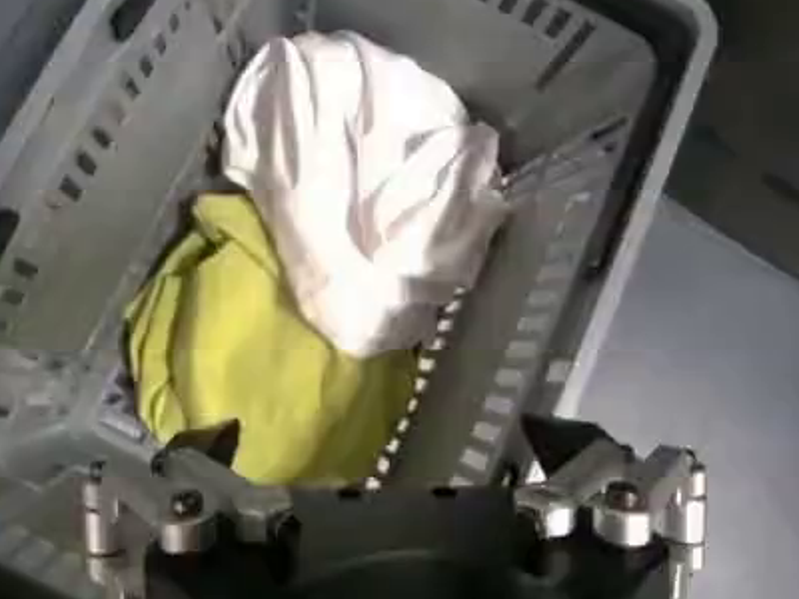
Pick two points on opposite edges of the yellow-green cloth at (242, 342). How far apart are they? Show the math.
Physical size ~ 21.1 cm
Endpoints: (148, 283), (390, 436)
Size in the image = sqrt((390 - 148)**2 + (436 - 283)**2) = 286 px
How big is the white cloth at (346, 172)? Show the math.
Physical size ~ 22.7 cm
Endpoints: (242, 72), (465, 287)
Size in the image = sqrt((465 - 242)**2 + (287 - 72)**2) = 310 px
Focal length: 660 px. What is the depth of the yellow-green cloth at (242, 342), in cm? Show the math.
Depth = focal length * physical size / size in the image = 660 * 21.1 / 286 = 48.7 cm
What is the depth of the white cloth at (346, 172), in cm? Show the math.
Depth = focal length * physical size / size in the image = 660 * 22.7 / 310 = 48.3 cm
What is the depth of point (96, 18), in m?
0.347
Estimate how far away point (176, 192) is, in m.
0.502
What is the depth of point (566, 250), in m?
0.385
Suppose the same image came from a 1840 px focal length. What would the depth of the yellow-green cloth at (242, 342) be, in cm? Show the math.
Depth = focal length * physical size / size in the image = 1840 * 21.1 / 286 = 135.7 cm
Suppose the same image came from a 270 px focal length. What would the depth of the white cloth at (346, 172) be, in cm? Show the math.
Depth = focal length * physical size / size in the image = 270 * 22.7 / 310 = 19.8 cm
